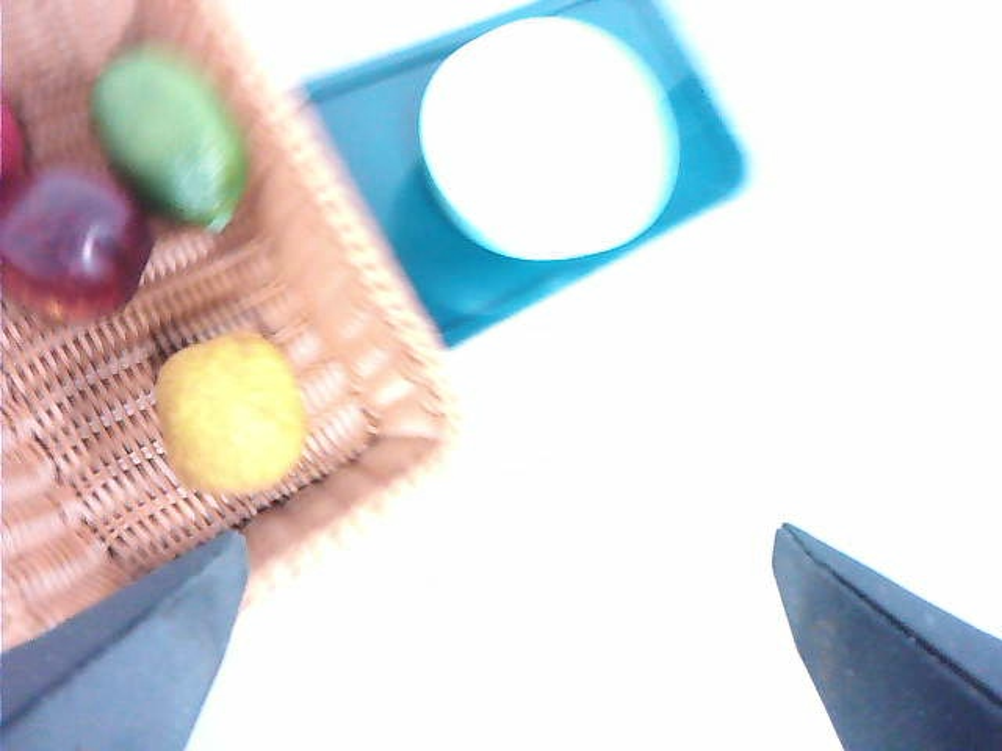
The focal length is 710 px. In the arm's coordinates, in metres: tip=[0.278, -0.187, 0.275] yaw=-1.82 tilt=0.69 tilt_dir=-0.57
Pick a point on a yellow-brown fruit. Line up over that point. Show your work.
Yellow-brown fruit: pixel (229, 412)
Going straight down, the gripper lands at: (390, 575)
Offset right in the image ~ -0.075 m
Offset up in the image ~ 0.064 m
Image right, in the arm's axes = (cos(yaw), sin(yaw)) = (cos(-1.82), sin(-1.82)) = (-0.247, -0.969)
Image up, in the arm's axes = (-sin(yaw), cos(yaw)) = (0.969, -0.247)
Move = offset right * image right + offset up * image up = -0.075 * (-0.247, -0.969) + 0.064 * (0.969, -0.247) = (0.081, 0.057) m
Goal = tip + move = (0.278, -0.187) + (0.081, 0.057) = (0.359, -0.130) m
Distance to move = sqrt(0.081**2 + 0.057**2) = 0.099 m
Lined up already (within 0.02 m)? 0.099 >= 0.02, so no
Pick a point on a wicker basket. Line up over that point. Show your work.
Wicker basket: pixel (94, 406)
Going straight down, the gripper lands at: (390, 575)
Offset right in the image ~ -0.140 m
Offset up in the image ~ 0.076 m
Image right, in the arm's axes = (cos(yaw), sin(yaw)) = (cos(-1.82), sin(-1.82)) = (-0.247, -0.969)
Image up, in the arm's axes = (-sin(yaw), cos(yaw)) = (0.969, -0.247)
Move = offset right * image right + offset up * image up = -0.140 * (-0.247, -0.969) + 0.076 * (0.969, -0.247) = (0.108, 0.117) m
Goal = tip + move = (0.278, -0.187) + (0.108, 0.117) = (0.386, -0.070) m
Distance to move = sqrt(0.108**2 + 0.117**2) = 0.159 m
Lined up already (within 0.02 m)? 0.159 >= 0.02, so no
